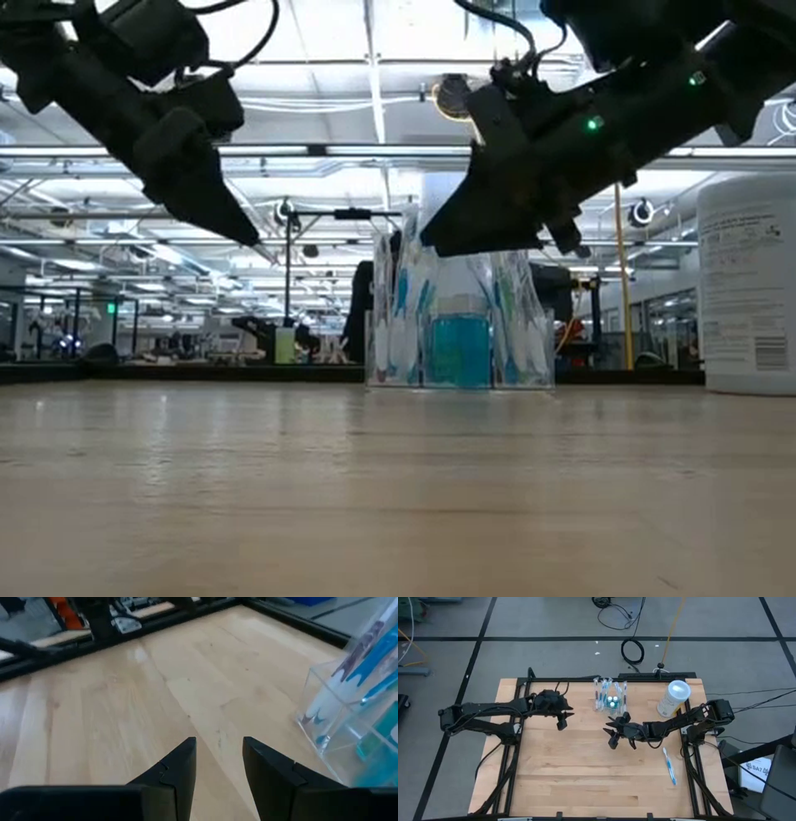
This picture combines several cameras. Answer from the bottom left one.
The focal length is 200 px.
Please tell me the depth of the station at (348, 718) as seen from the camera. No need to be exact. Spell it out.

Nineteen centimetres.

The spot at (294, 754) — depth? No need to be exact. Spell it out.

Twenty-three centimetres.

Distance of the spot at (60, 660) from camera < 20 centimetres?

Nope.

